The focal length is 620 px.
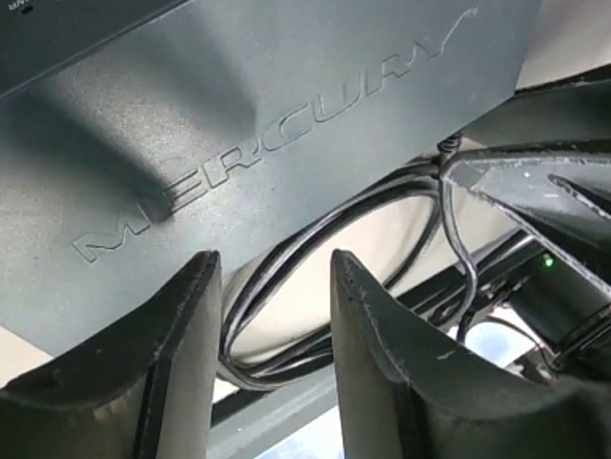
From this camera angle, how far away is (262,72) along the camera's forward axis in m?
0.12

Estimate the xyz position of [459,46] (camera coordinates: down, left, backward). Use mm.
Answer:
(-46, -39, -156)

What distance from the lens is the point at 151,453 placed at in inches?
2.60

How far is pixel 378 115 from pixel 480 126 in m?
0.10

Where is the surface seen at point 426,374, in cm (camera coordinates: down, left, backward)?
(1.8, -1.5, -7.9)

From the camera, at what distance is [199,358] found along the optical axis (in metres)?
0.10

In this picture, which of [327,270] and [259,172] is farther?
[327,270]

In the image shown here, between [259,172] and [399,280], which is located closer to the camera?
[259,172]

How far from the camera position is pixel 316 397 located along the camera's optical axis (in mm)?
471

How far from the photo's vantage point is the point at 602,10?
248 millimetres

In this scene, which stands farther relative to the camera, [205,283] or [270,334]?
[270,334]

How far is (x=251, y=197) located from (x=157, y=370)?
0.252 feet

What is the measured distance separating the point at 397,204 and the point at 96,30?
20.6 cm

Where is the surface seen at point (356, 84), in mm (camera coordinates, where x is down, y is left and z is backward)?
(-33, -12, -142)

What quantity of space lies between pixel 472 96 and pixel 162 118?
10.5 centimetres

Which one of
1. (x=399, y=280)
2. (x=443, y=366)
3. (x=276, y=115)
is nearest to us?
(x=443, y=366)

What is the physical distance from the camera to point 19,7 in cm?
9.8

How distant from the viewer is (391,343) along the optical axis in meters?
0.09

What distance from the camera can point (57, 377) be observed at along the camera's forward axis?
0.07 metres

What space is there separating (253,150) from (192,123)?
0.072 ft

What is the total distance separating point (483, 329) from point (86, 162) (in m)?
0.51

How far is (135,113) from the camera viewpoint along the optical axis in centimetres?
10.6

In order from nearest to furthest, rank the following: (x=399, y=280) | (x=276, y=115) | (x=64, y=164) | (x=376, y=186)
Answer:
(x=64, y=164)
(x=276, y=115)
(x=376, y=186)
(x=399, y=280)
